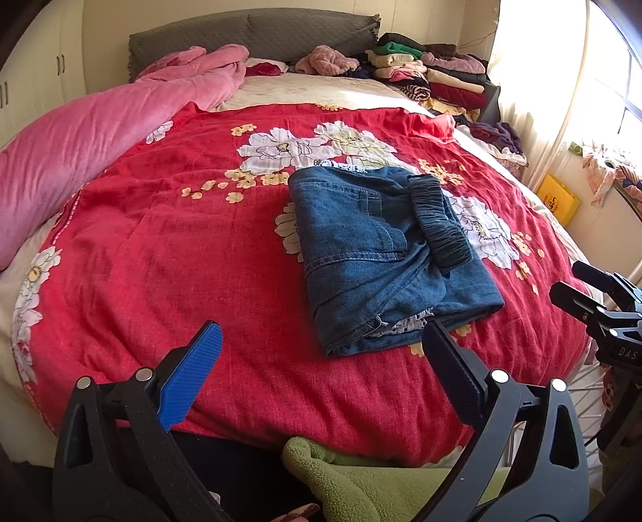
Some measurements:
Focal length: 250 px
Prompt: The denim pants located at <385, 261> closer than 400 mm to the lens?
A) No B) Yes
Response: B) Yes

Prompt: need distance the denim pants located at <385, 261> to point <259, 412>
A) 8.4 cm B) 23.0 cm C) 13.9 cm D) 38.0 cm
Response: C) 13.9 cm

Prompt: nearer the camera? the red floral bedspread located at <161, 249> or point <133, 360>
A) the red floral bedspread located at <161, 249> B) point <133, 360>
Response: B) point <133, 360>

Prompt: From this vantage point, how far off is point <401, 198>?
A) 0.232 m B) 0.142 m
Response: A) 0.232 m

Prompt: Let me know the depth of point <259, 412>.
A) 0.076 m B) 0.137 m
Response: B) 0.137 m

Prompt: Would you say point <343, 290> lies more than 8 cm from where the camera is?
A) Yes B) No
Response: A) Yes

